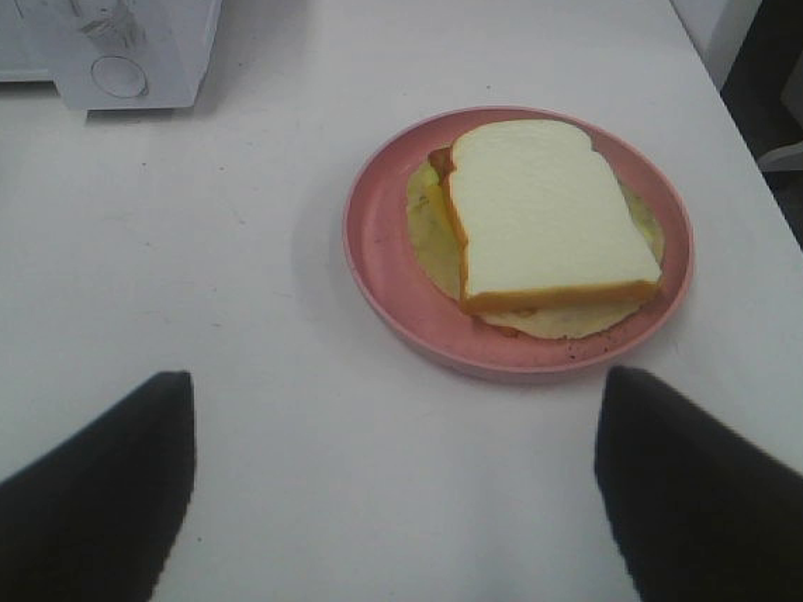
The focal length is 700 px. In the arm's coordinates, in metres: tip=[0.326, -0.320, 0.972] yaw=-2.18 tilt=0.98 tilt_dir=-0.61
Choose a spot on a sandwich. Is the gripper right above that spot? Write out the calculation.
Sandwich: at (544, 217)
Going straight down, the gripper lands: below the image
Offset right in the image: about 0.090 m
Offset up in the image: about 0.197 m
Image right, in the arm's axes = (cos(yaw), sin(yaw)) = (cos(-2.18), sin(-2.18)) = (-0.572, -0.820)
Image up, in the arm's axes = (-sin(yaw), cos(yaw)) = (0.820, -0.572)
Move = offset right * image right + offset up * image up = 0.090 * (-0.572, -0.820) + 0.197 * (0.820, -0.572) = (0.110, -0.186) m
New position = tip + move = (0.326, -0.320) + (0.110, -0.186) = (0.436, -0.506) m
Length of the move = sqrt(0.110^2 + (-0.186)^2) = 0.216 m
Lined up (within 0.02 m)? 0.216 >= 0.02, so no
